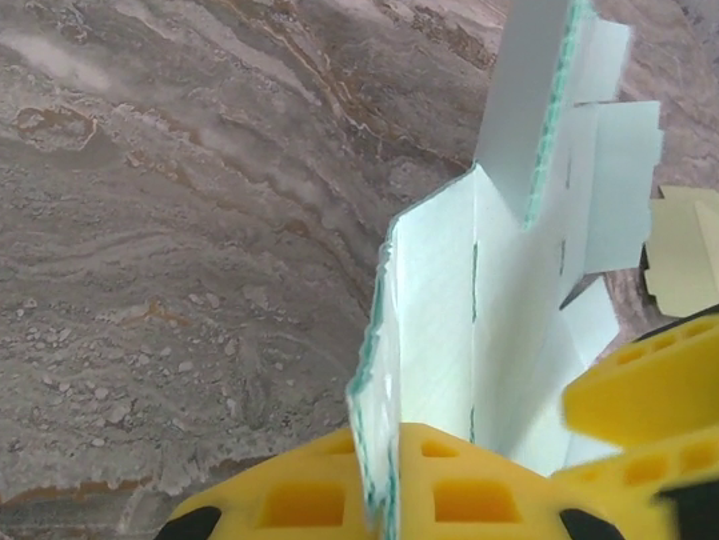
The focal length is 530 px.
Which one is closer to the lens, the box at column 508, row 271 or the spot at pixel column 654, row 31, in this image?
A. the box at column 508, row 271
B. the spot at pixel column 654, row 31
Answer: A
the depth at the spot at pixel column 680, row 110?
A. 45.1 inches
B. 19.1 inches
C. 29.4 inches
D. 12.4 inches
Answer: B
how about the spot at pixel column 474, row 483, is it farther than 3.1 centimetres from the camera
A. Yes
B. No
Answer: A
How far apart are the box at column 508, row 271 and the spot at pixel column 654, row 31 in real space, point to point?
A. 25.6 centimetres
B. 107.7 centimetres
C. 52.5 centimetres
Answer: C
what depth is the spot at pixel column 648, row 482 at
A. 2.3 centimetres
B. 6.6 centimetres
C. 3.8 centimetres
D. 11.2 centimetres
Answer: D
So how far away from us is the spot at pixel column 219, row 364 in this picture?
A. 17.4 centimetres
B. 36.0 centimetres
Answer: A
